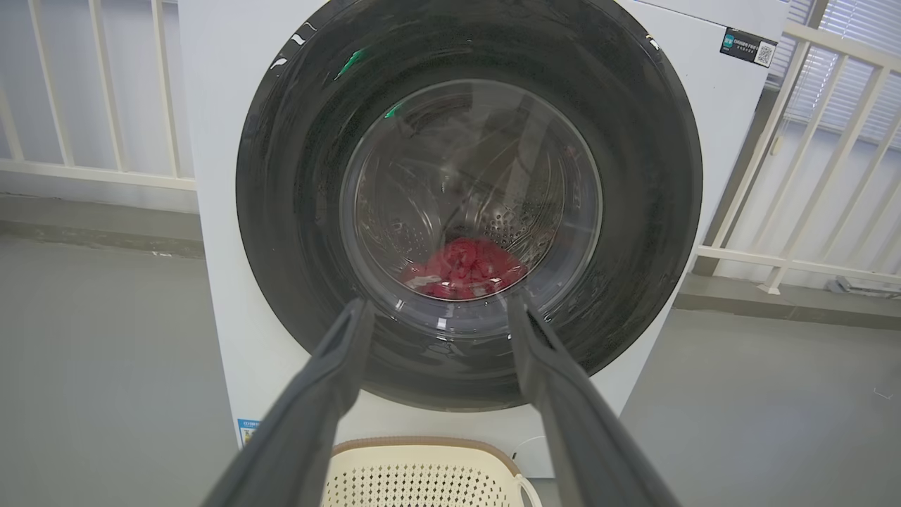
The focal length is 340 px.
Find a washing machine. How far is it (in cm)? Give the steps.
Location: (464, 150)
Endpoints: (204, 238), (698, 238)
Apparent span = 698 - 204 = 494 px
Actual span ≈ 51.6 cm
Depth = focal length × actual span / apparent span = 340 × 51.6 / 494 = 35.5 cm
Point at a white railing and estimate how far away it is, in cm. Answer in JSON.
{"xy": [783, 261], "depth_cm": 104.0}
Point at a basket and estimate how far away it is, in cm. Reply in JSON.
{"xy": [414, 470], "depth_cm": 47.9}
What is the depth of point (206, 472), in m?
0.500
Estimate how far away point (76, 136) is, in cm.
87.1
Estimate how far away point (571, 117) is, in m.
0.328
